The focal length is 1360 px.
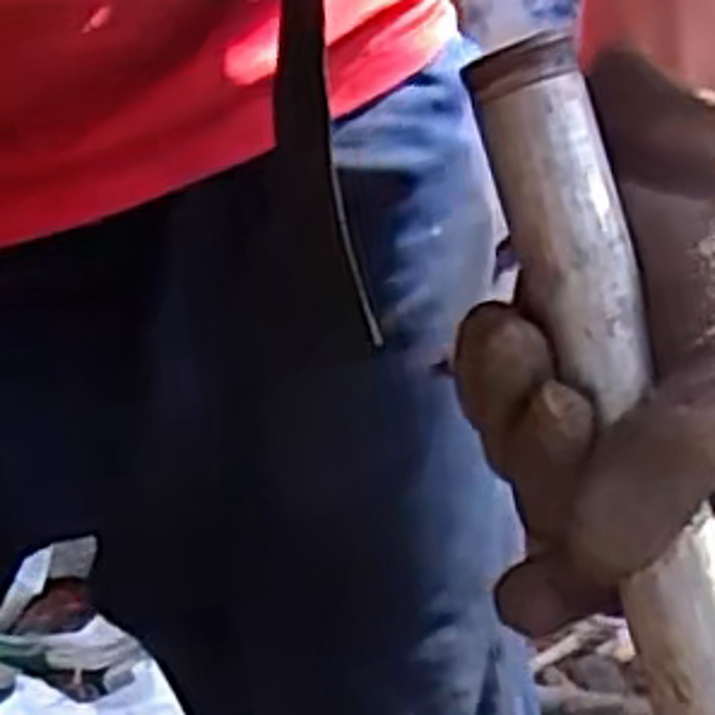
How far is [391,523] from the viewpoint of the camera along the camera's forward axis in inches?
21.54

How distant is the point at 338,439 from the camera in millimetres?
553

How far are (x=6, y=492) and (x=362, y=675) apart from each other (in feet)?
0.547

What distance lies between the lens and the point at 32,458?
561 millimetres

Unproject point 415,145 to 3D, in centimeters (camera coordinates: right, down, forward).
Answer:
(2.2, -8.2, 54.4)

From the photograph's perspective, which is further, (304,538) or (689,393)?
(304,538)

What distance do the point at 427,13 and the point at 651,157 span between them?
17.0 centimetres

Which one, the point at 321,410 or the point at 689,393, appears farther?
the point at 321,410

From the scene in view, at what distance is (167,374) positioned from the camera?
56.6 centimetres

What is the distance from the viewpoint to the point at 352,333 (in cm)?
55.0

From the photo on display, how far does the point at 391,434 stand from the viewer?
55.1 cm

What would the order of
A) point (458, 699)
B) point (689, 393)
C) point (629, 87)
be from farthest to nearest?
point (458, 699) > point (629, 87) > point (689, 393)

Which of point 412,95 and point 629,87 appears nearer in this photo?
point 629,87

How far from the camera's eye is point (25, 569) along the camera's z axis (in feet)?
1.805

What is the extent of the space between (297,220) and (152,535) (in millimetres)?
143

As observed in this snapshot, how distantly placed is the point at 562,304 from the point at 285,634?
21.4 centimetres

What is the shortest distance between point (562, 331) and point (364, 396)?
0.530ft

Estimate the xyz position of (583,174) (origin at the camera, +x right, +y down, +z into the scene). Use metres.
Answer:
(0.063, -0.051, 0.399)

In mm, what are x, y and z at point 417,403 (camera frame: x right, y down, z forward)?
(24, 19, 553)

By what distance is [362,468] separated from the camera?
1.806ft

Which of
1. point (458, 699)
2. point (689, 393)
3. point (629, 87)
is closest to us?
point (689, 393)

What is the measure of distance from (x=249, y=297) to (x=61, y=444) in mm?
101

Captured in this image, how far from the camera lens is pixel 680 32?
429 millimetres
